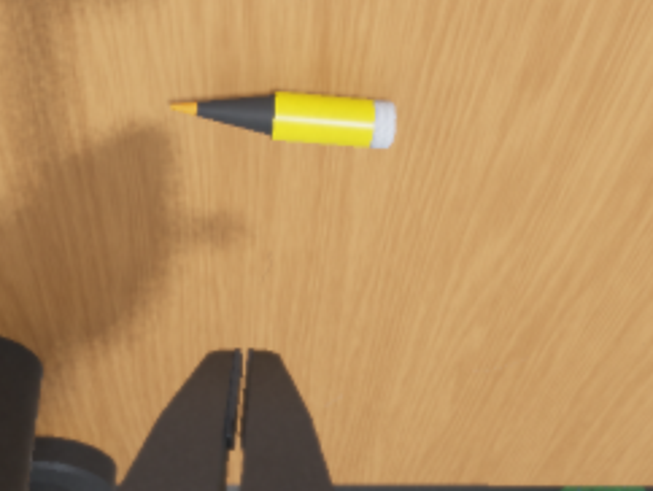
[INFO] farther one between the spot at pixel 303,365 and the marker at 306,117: spot at pixel 303,365
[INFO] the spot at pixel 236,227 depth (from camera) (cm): 33.8
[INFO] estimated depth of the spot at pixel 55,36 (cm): 25.8
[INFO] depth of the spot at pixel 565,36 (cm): 26.6
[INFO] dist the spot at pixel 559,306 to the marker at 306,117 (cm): 20.0
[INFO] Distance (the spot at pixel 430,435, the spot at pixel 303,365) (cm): 12.4
